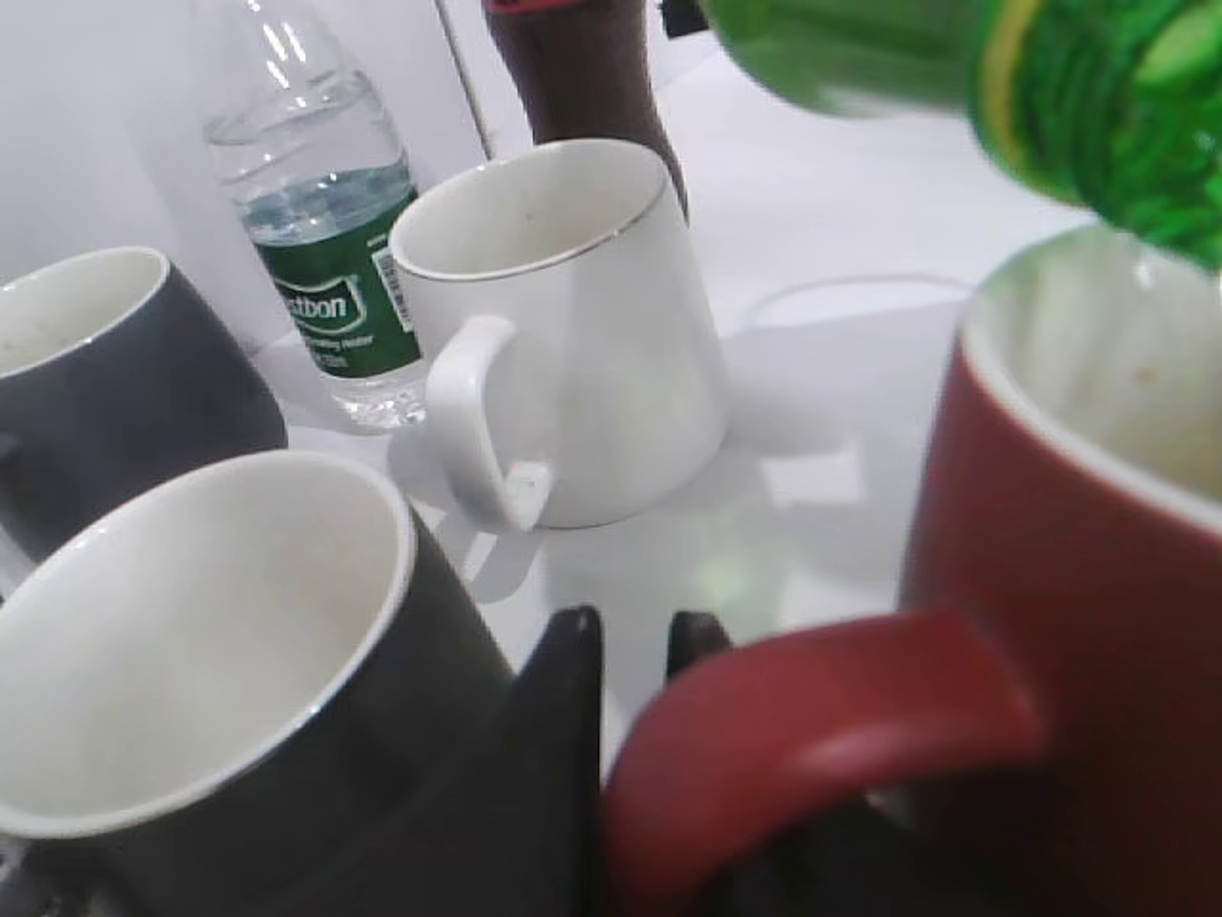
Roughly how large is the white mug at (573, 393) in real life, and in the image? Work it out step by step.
True span ≈ 12.0 cm
Endpoints: (509, 159), (609, 521)
Span in the image = √((609 - 509)² + (521 - 159)²) = 376 px
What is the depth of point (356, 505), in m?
0.18
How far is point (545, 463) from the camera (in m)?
0.26
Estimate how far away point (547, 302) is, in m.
0.23
